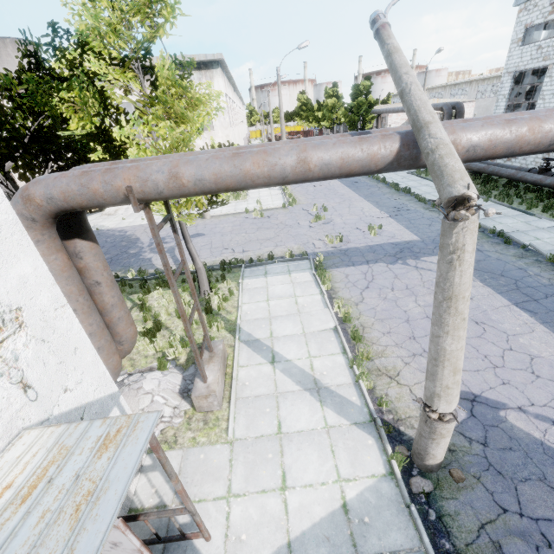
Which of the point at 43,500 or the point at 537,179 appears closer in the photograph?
the point at 43,500

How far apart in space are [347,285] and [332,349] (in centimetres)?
342

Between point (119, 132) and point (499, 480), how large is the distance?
31.9ft

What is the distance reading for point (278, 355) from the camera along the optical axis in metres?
7.79

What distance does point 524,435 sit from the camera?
17.5 feet

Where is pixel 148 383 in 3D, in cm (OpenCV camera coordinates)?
(-312, 259, 671)

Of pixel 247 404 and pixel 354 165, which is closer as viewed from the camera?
pixel 354 165

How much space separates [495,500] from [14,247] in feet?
26.1

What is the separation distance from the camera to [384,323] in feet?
27.8

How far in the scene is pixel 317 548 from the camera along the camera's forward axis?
425 cm

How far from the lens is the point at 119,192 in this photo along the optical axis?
4043mm

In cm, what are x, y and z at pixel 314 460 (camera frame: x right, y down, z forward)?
(72, 354, 532)

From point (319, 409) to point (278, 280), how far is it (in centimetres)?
588

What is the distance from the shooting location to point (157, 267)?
13.7m

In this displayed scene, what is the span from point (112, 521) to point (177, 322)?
776cm

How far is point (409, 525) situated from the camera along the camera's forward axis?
4375mm

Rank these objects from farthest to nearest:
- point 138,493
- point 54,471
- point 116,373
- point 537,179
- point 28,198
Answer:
point 537,179, point 116,373, point 138,493, point 28,198, point 54,471

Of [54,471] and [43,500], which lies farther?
[54,471]

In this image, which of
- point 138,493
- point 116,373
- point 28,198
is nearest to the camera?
point 28,198

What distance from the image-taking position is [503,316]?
8195 mm

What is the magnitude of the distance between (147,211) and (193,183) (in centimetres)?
98

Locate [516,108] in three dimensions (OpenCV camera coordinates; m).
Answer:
(20.12, -14.15, 23.28)

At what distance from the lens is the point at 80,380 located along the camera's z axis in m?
4.20
